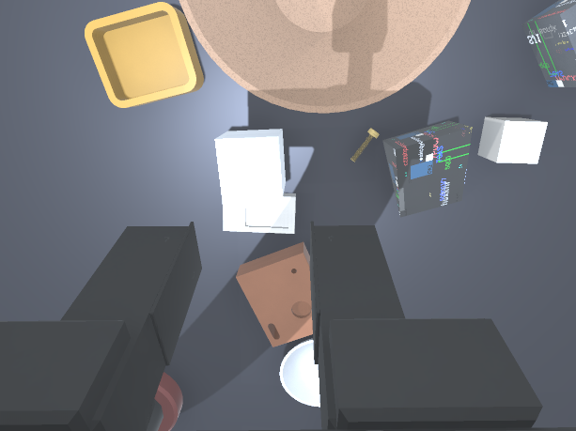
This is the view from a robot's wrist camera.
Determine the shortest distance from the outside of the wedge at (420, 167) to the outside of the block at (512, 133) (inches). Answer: 0.8
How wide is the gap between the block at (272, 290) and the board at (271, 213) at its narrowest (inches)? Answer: 0.6
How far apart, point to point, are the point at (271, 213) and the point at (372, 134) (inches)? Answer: 4.4
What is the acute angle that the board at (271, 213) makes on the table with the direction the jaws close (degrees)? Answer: 2
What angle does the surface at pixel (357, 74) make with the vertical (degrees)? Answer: 46
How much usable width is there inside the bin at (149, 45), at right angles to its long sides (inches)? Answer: 2.0
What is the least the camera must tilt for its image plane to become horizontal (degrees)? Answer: 21
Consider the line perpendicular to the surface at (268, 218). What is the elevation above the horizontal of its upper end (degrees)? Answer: 90
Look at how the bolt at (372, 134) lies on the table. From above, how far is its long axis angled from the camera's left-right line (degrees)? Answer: 56
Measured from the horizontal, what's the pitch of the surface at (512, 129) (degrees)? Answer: 0
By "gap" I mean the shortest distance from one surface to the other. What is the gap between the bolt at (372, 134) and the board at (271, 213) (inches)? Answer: 2.3
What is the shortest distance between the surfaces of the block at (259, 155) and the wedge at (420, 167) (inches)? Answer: 3.4
